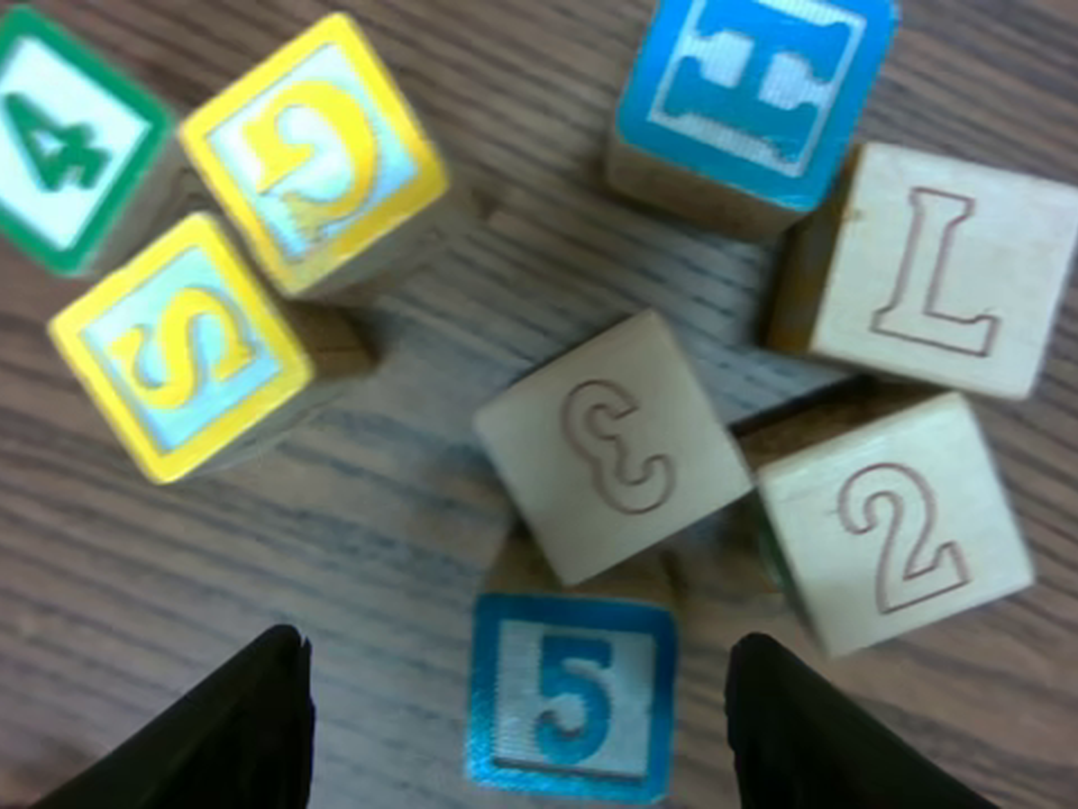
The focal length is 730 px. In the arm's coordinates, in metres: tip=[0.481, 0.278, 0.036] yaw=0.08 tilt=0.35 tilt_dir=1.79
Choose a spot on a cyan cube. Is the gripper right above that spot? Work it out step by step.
Cyan cube: at (755, 70)
Spot straight below the gripper: (539, 639)
Error right in the image ~ 0.028 m
Error up in the image ~ 0.079 m
Image right, in the arm's axes = (cos(yaw), sin(yaw)) = (cos(0.08), sin(0.08)) = (0.997, 0.080)
Image up, in the arm's axes = (-sin(yaw), cos(yaw)) = (-0.080, 0.997)
Move = error right * image right + error up * image up = 0.028 * (0.997, 0.080) + 0.079 * (-0.080, 0.997) = (0.022, 0.081) m
New position = tip + move = (0.481, 0.278) + (0.022, 0.081) = (0.503, 0.359) m
Distance to move = sqrt(0.022**2 + 0.081**2) = 0.084 m
Lined up (within 0.02 m)? 0.084 >= 0.02, so no
